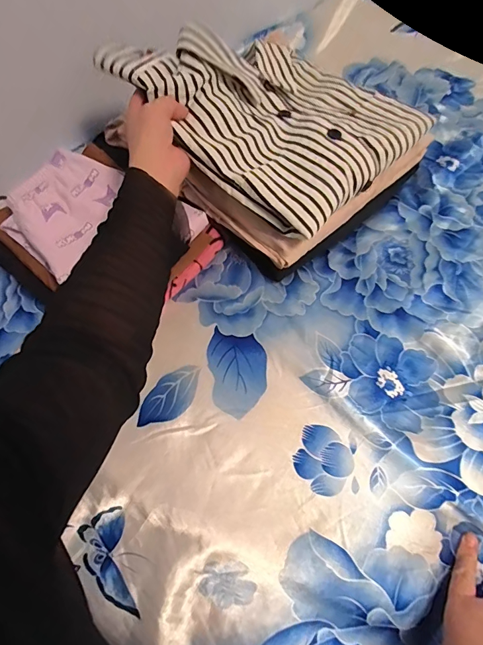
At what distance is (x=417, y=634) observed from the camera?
0.368m

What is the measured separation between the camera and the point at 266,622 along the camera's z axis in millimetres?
371

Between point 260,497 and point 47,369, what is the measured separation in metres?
0.246

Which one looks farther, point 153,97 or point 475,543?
point 153,97

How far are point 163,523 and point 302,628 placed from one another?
0.525 feet

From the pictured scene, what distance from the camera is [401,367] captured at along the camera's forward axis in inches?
18.41

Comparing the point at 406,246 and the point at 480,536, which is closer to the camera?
the point at 480,536

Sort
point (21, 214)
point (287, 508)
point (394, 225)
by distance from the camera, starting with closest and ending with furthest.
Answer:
point (287, 508)
point (21, 214)
point (394, 225)

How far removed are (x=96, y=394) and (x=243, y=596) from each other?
256 millimetres

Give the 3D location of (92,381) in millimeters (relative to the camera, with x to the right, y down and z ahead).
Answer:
(-103, 41, 274)

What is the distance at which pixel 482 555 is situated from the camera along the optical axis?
1.348 ft

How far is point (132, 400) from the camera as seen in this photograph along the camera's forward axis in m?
0.332

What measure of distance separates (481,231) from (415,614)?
0.472m

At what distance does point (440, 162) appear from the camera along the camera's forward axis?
612mm

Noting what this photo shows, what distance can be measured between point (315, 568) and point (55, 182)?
55.2 centimetres

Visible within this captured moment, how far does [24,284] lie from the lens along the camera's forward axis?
0.523m

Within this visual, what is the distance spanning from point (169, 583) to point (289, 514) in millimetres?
135

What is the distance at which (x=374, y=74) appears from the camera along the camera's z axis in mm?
734

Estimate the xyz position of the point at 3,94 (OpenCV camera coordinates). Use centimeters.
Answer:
(-32.0, -30.7, 53.6)

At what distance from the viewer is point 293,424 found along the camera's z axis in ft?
1.426

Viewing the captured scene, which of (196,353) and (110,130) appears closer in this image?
(196,353)

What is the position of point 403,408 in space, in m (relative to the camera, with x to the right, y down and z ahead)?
(0.182, 0.097, 0.446)

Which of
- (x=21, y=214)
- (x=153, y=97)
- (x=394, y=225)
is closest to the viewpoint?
(x=153, y=97)
